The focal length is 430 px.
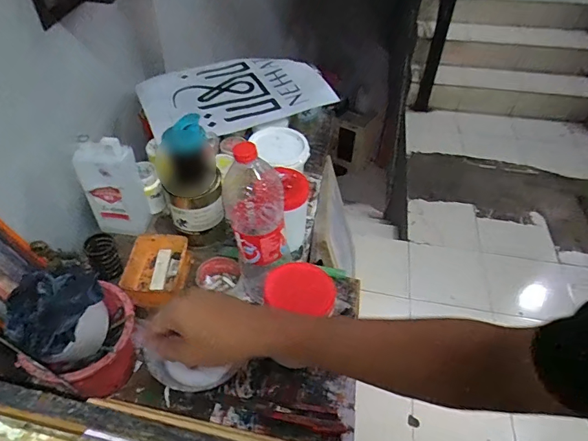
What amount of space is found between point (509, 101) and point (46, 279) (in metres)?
2.384

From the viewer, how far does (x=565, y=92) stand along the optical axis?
2.348 m

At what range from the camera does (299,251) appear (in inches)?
32.81

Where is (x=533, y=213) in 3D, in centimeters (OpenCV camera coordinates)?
(104.0, -3.0, 196.9)

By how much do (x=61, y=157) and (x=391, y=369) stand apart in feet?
2.406

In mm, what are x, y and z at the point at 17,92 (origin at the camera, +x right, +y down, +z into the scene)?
(-496, -231, 725)

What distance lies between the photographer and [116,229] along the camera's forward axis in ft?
2.800

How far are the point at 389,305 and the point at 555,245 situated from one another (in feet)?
2.470

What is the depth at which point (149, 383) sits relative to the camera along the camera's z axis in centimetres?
63.5

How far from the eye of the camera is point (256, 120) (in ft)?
3.064

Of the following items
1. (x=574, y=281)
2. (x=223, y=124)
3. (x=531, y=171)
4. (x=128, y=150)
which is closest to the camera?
(x=128, y=150)

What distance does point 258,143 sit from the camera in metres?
0.906

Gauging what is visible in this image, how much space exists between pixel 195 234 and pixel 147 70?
0.548 meters

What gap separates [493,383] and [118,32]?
998 millimetres

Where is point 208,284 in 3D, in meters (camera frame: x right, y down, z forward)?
(-0.154, 0.114, 0.755)

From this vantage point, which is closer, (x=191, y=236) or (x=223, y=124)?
(x=191, y=236)

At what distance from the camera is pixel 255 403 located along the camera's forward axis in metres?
0.619

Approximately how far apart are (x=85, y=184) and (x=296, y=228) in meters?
0.420

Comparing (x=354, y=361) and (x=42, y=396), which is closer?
(x=354, y=361)

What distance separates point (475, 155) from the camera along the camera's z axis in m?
2.307

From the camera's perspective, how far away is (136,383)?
639 mm

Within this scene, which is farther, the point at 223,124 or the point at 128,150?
the point at 223,124

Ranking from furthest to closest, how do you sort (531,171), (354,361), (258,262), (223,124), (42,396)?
1. (531,171)
2. (223,124)
3. (258,262)
4. (42,396)
5. (354,361)
